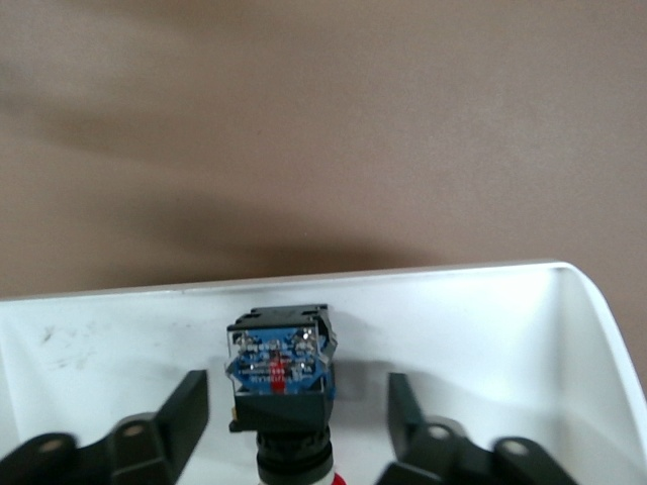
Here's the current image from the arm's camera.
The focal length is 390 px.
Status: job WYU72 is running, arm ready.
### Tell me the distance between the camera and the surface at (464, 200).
approx. 28.7 cm

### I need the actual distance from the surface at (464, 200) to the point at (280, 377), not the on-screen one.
approx. 20.4 cm

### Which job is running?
WYU72

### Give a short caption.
Gripper over an electrical part in a white bin

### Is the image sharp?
No, the image looks somewhat soft and slightly blurry.

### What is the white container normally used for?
Holding items

